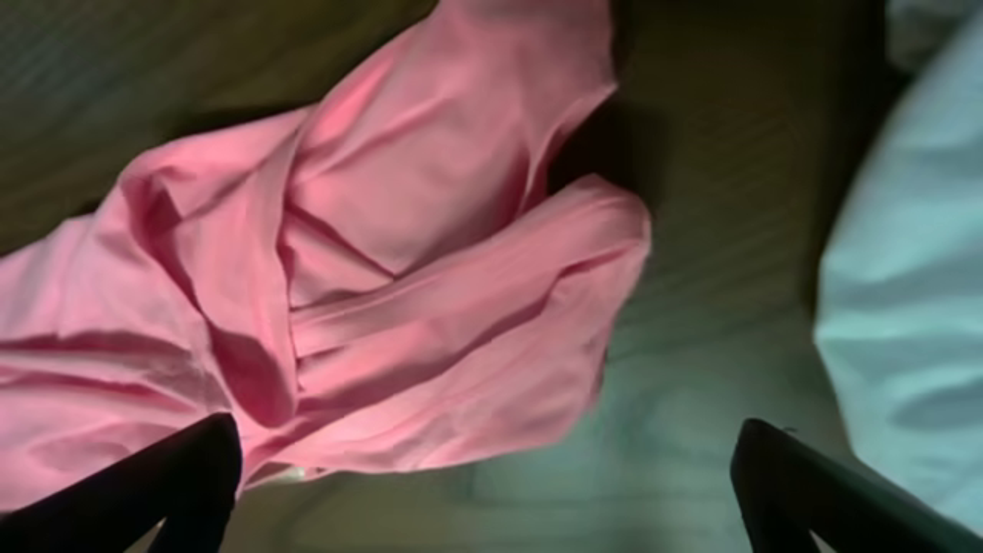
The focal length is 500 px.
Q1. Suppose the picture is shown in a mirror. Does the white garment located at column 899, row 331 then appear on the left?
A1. yes

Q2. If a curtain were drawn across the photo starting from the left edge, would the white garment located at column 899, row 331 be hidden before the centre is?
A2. no

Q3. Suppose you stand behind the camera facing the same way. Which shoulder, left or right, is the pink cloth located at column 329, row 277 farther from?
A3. right

